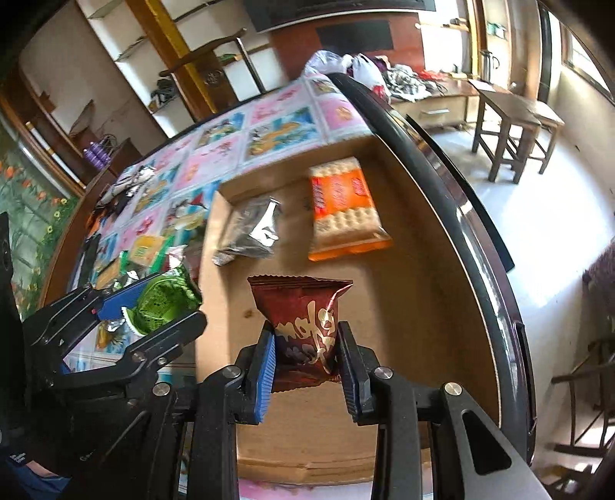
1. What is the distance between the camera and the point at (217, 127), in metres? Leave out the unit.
0.490
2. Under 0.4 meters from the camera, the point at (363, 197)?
Yes
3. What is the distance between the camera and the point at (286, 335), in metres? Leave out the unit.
0.103
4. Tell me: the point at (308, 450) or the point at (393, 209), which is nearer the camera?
point at (308, 450)
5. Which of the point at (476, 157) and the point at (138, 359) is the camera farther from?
point at (476, 157)
